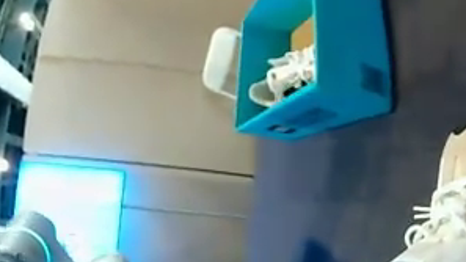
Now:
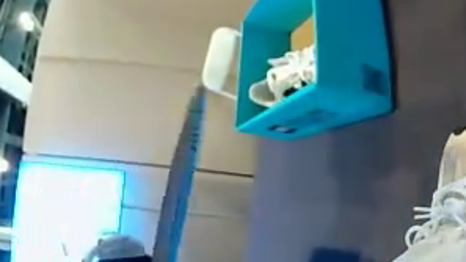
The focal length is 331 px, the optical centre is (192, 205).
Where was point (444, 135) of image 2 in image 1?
[444, 135]
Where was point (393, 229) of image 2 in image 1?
[392, 229]
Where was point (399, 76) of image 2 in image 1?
[399, 75]
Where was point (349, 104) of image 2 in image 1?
[348, 104]
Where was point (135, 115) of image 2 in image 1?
[135, 115]
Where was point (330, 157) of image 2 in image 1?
[329, 157]
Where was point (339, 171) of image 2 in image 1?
[339, 171]
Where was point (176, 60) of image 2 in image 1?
[176, 60]
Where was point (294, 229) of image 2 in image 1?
[293, 229]
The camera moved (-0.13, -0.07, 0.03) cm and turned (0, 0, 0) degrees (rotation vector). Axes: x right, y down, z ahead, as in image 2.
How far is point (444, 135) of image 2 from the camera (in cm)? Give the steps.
Same point in image 1: (444, 135)
Lens distortion: too large to triangulate
Depth by eye ~ 31.3 cm
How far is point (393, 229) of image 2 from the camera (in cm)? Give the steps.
Same point in image 1: (392, 229)
Lens distortion: too large to triangulate
Depth by eye ~ 40.6 cm
